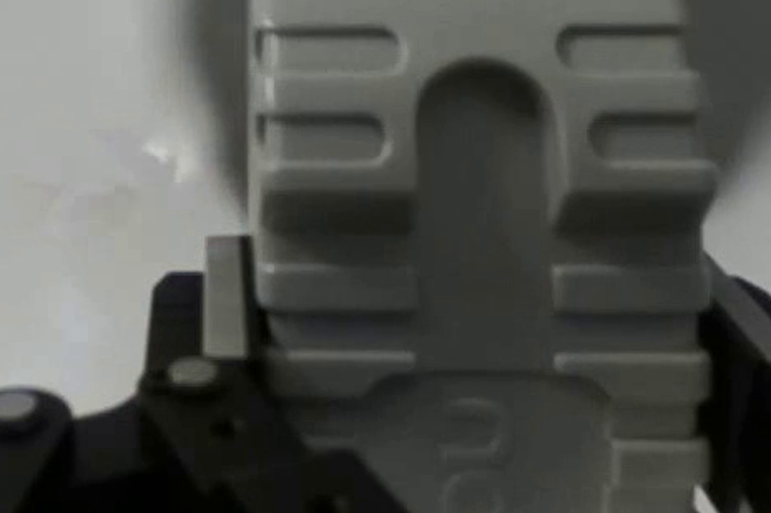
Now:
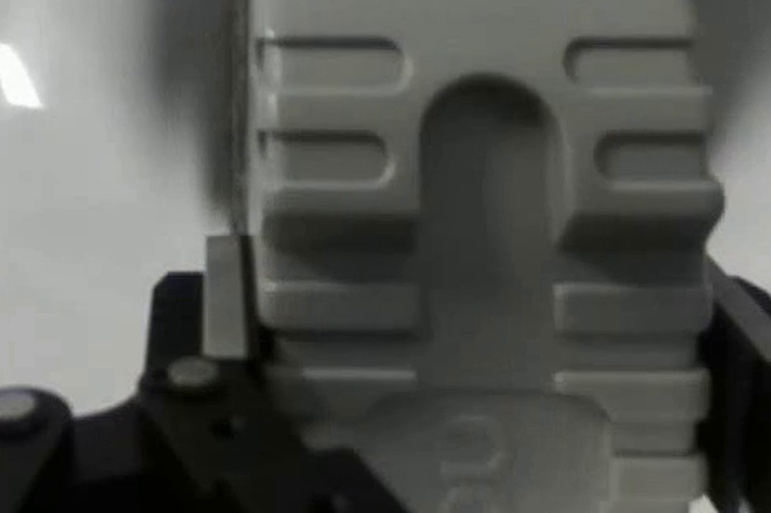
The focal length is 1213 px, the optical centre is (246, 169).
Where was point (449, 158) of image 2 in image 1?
moved
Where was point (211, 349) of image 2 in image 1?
on the gripper
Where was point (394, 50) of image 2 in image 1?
moved
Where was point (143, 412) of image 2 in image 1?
on the gripper
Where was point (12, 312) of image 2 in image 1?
out of view
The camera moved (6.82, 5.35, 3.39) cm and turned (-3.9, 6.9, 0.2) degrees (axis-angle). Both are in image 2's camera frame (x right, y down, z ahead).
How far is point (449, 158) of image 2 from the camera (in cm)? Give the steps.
In image 1: it moved, so can't triangulate
Depth: about 14.6 cm
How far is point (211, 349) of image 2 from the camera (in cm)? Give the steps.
In image 1: it moves with the camera, so can't triangulate
Depth: about 13.5 cm
